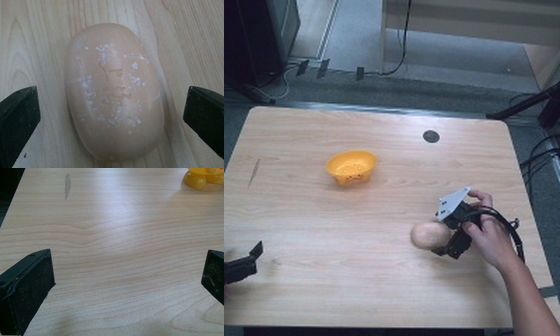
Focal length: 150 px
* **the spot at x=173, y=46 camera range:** 12 centimeters
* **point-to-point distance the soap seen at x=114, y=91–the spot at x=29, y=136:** 5 centimeters
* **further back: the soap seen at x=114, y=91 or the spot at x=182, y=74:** the spot at x=182, y=74
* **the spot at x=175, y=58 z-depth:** 12 centimeters
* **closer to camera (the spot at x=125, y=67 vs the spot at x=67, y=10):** the spot at x=125, y=67
